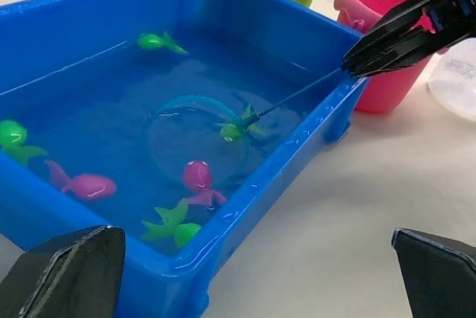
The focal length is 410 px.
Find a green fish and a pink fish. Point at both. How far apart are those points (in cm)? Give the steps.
Green fish: at (149, 42), depth: about 34.3 cm
Pink fish: at (89, 186), depth: about 22.9 cm
Offset in the image plane: about 13.0 cm
Depth offset = 34.3 - 22.9 = 11.4 cm
Straight-line distance = sqrt(offset in the image plane^2 + depth offset^2) = sqrt(13.0^2 + 11.4^2) = 17.3 cm
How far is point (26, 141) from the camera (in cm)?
24.1
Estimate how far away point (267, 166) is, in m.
0.20
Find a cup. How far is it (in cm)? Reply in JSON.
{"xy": [465, 87], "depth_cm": 42.5}
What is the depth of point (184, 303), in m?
0.19
